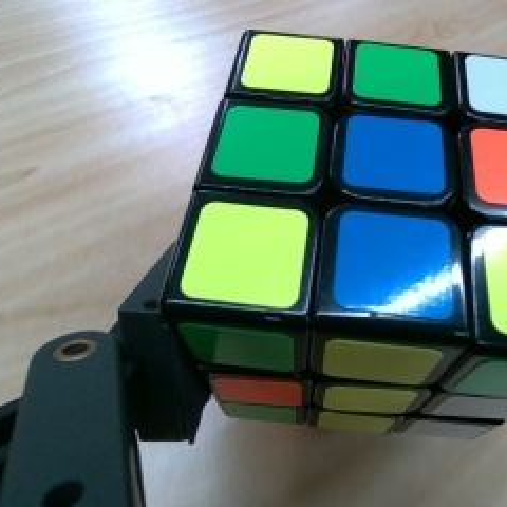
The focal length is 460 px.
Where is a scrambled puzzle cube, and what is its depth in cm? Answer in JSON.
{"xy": [387, 301], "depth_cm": 6.2}
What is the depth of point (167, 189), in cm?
17.2
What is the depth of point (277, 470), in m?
0.121
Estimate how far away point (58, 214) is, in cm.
16.3
